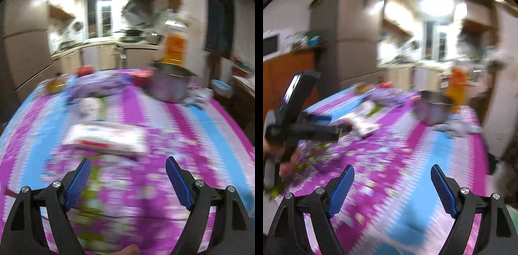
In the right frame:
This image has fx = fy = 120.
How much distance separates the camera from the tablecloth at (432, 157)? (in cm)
27.3
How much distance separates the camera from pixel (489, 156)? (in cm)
106.2
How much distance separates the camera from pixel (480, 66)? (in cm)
135.3
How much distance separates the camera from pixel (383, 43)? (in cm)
218.5
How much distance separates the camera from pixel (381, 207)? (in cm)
17.4
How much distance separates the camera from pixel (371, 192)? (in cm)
19.8
